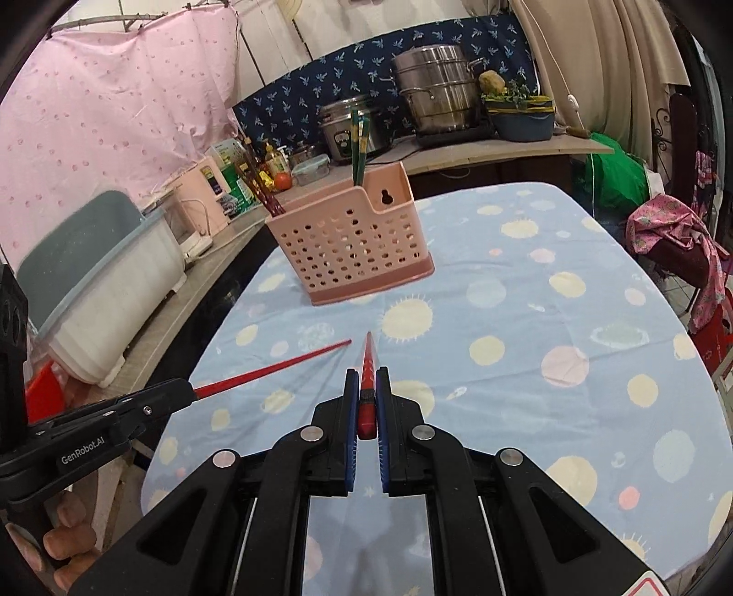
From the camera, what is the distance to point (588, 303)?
9.50 inches

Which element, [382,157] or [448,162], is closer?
[448,162]

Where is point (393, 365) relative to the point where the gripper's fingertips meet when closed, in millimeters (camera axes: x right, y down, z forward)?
(24, 22, 159)

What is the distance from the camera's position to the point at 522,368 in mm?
227

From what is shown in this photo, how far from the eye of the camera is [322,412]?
0.091m

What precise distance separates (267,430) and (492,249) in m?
0.369

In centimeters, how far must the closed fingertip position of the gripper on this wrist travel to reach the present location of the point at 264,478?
7.8

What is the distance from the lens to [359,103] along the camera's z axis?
863 millimetres

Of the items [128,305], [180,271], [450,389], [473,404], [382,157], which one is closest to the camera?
[473,404]

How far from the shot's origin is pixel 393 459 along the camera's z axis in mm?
69

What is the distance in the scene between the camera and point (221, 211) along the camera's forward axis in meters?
0.813

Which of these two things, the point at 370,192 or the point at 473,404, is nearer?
the point at 473,404

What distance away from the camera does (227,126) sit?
1078mm

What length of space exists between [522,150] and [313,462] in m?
0.851

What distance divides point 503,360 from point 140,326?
0.616 m

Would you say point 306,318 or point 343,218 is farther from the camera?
point 306,318

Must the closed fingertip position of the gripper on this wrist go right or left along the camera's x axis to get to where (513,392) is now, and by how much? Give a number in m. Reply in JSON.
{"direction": "right", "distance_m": 0.124}

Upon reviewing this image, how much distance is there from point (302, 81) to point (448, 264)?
1236 millimetres

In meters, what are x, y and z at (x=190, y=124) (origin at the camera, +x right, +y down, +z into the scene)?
(-0.774, -0.798, 0.858)

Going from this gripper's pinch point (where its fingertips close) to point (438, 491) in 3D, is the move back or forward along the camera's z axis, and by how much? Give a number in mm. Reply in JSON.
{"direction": "back", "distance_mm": 75}

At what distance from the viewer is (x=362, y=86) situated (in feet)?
3.248

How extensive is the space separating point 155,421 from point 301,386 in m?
0.195

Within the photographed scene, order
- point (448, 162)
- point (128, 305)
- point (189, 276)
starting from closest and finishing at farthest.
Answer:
point (128, 305)
point (189, 276)
point (448, 162)

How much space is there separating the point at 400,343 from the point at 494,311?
0.356 ft

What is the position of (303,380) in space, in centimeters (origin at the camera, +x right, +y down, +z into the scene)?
(-7.4, 8.3, 31.5)

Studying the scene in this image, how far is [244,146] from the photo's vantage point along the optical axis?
1.185 meters

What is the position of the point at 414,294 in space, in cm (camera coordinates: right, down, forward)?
(5.8, -1.7, 35.4)
